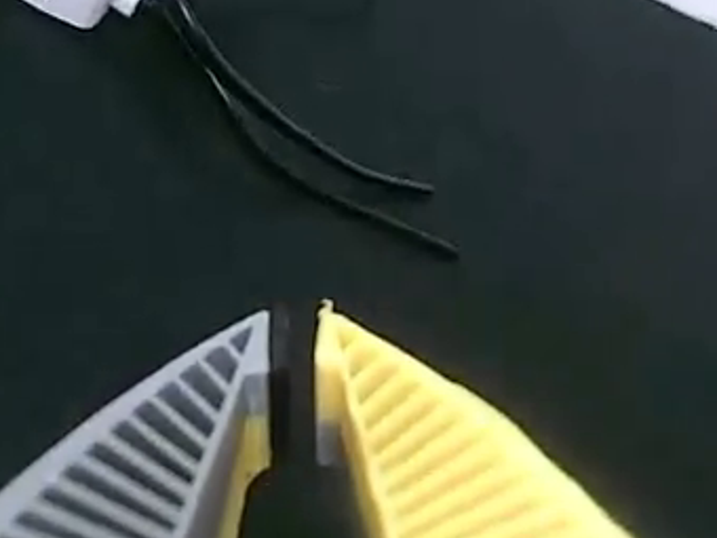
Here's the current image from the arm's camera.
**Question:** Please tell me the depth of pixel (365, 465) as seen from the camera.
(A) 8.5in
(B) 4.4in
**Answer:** (B) 4.4in

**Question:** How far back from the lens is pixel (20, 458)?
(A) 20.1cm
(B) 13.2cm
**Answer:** (A) 20.1cm

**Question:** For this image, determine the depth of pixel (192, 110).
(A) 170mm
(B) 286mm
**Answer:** (B) 286mm

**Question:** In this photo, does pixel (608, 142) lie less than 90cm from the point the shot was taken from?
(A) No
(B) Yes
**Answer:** (B) Yes

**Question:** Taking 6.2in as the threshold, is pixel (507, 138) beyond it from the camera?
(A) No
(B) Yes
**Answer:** (B) Yes

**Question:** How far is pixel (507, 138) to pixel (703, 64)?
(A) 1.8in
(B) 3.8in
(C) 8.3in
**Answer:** (C) 8.3in

